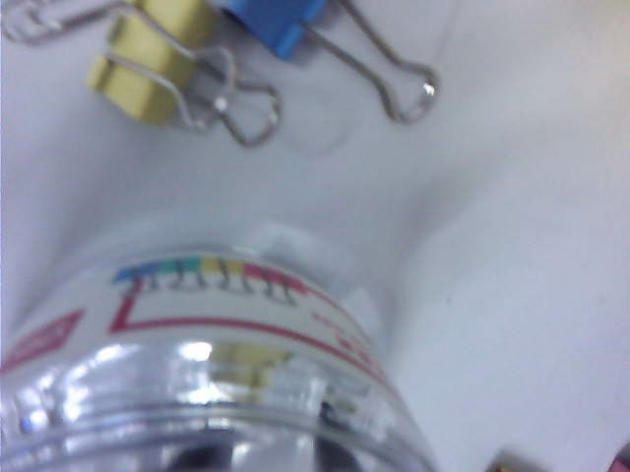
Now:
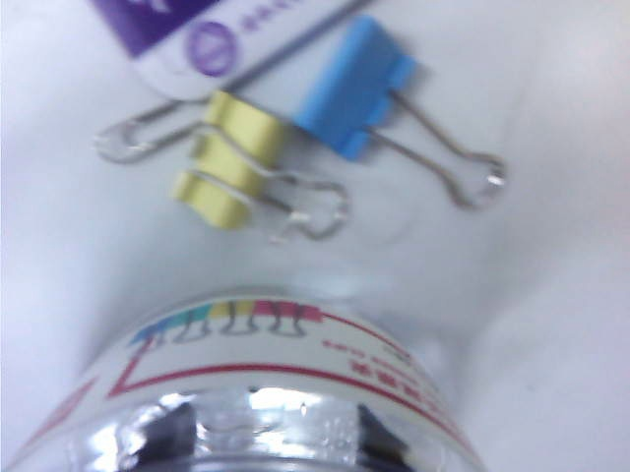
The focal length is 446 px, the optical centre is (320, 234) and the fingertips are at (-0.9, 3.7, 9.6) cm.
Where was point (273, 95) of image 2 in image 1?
out of view
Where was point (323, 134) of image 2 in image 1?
[256, 24]
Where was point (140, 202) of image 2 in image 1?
[49, 90]
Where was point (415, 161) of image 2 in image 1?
[351, 66]
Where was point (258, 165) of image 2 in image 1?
[184, 48]
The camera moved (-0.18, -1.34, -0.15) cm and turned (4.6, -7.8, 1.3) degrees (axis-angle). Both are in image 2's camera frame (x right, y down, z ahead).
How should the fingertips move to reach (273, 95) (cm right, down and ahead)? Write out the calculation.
Same point in image 1: out of view, so can't triangulate
Estimated depth ≈ 9.8 cm
Right of the camera = (x − centre x) × depth ÷ focal length = (273 − 320) × 9.8 ÷ 446 = -1.0 cm
Down from the camera = (y − centre y) × depth ÷ focal length = (95 − 234) × 9.8 ÷ 446 = -3.1 cm
From the fingertips = (right, down, depth) − fingertips = (-1.0, -3.1, 9.8) − (-0.9, 3.7, 9.6) = (-0.1, -6.8, 0.2) cm
Between the fingers? no
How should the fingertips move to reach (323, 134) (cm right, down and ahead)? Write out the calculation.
Same point in image 1: (256, 24)
Lens distortion: small
Corrected for the turn = (256, 24) rotated by (-4.6, 7.8, -1.3) degrees = (314, 69)
Disparity in y = 69 − 134 = -65 px
Pixels from centre = 69 − 234 = -165 px
Depth = (focal length × move down − pixels from centre × move ahead) ÷ disparity = (446 × (-1.34) − (-165) × (-0.15)) ÷ (-65) = (-597.64 − 24.75) ÷ (-65) = -622.39 ÷ (-65) = 9.6 cm
Right of the camera = (x − centre x) × depth ÷ focal length = (323 − 320) × 9.6 ÷ 446 = 0.1 cm
Down from the camera = (y − centre y) × depth ÷ focal length = (134 − 234) × 9.6 ÷ 446 = -2.2 cm
From the fingertips = (right, down, depth) − fingertips = (0.1, -2.2, 9.6) − (-0.9, 3.7, 9.6) = (1.0, -5.9, 0.0) cm
Between the fingers? no
